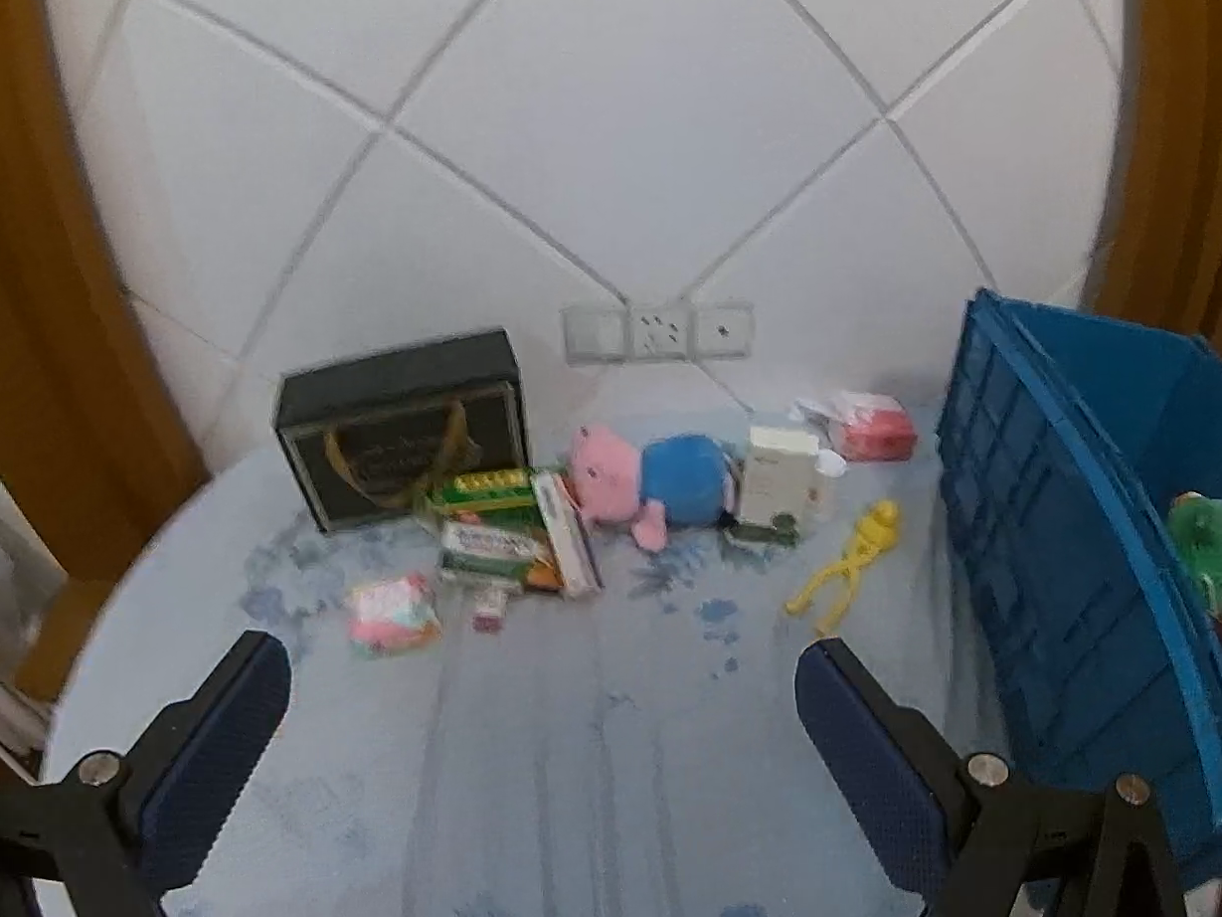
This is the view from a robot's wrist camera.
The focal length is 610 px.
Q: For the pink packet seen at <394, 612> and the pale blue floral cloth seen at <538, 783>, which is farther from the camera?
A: The pink packet.
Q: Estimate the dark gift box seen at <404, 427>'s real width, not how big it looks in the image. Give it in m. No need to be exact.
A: 0.19 m.
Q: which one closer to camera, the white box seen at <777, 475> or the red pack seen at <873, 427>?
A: The white box.
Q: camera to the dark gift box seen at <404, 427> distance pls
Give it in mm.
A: 665 mm.
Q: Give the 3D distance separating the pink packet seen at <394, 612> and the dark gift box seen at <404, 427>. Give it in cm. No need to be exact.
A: 20 cm.
